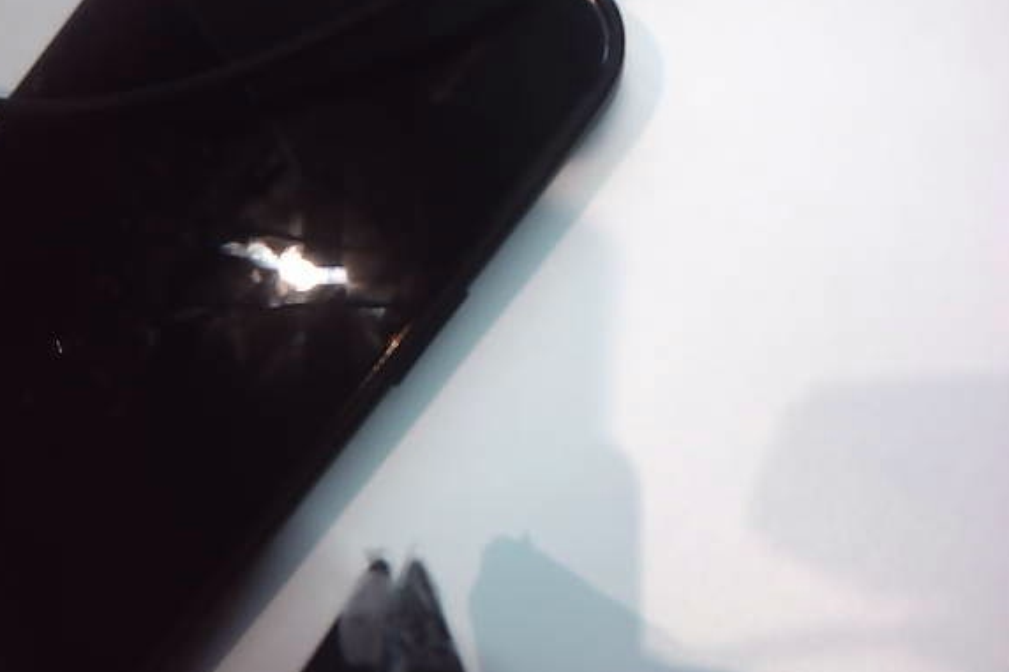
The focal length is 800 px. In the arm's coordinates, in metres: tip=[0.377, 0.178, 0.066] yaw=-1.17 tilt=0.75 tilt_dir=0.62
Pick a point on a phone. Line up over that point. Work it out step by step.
Phone: pixel (157, 306)
Spot straight below the gripper: (451, 530)
Gap right in the picture ≈ -0.050 m
Gap up in the picture ≈ 0.035 m
Picture right, in the arm's axes = (cos(yaw), sin(yaw)) = (cos(-1.17), sin(-1.17)) = (0.390, -0.921)
Picture up, in the arm's axes = (-sin(yaw), cos(yaw)) = (0.921, 0.390)
Move = gap right × picture right + gap up × picture up = -0.050 × (0.390, -0.921) + 0.035 × (0.921, 0.390) = (0.013, 0.060) m
Target = tip + move = (0.377, 0.178) + (0.013, 0.060) = (0.390, 0.238) m
Distance to move = √(0.013² + 0.060²) = 0.061 m
Already lined up (within 0.02 m)? 0.061 ≥ 0.02, so no
